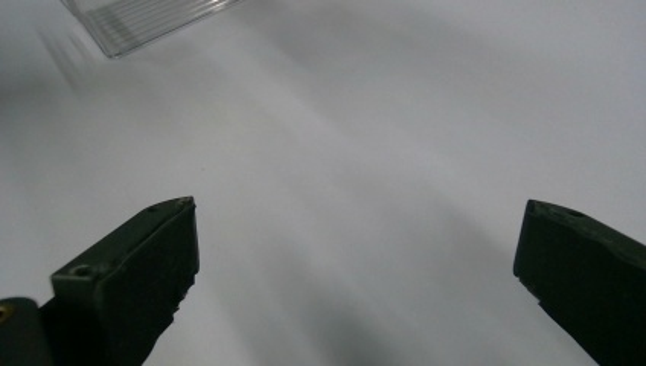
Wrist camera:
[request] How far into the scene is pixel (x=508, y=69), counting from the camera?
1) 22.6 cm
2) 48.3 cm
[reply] 1) 22.6 cm
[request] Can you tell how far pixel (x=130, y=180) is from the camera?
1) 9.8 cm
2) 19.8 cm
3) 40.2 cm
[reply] 2) 19.8 cm
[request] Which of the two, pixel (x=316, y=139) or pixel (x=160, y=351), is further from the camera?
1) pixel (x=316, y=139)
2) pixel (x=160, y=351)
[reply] 1) pixel (x=316, y=139)
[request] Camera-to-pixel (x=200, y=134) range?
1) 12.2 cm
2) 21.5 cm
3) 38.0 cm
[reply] 2) 21.5 cm
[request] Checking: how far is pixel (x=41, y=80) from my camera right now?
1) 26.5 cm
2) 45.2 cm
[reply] 1) 26.5 cm
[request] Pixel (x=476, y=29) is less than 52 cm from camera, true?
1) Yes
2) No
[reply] 1) Yes
